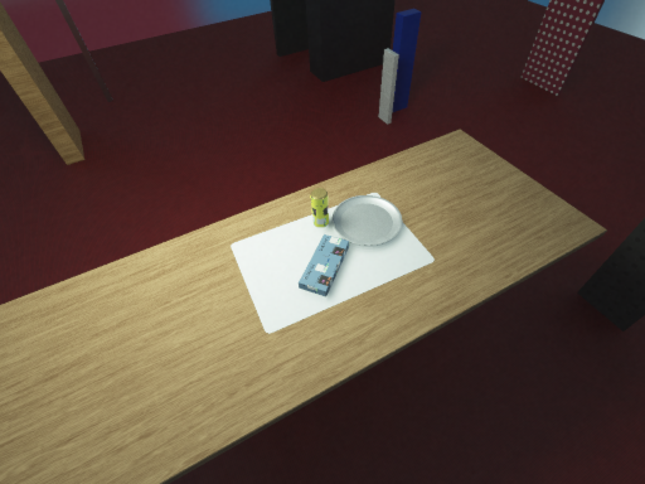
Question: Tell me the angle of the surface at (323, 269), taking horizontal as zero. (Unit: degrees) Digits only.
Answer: 0

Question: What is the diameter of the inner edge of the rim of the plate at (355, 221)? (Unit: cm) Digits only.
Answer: 22.1

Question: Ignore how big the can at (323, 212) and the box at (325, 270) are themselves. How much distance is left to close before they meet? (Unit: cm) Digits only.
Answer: 5.1

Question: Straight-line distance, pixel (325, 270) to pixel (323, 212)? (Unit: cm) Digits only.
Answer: 19.9

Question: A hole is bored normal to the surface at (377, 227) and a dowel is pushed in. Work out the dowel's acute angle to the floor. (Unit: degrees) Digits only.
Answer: 90

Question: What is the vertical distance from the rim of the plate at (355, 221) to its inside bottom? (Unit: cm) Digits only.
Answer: 1.3

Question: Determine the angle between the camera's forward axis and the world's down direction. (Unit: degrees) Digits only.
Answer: 41

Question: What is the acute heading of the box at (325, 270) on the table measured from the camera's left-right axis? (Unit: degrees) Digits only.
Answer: 68

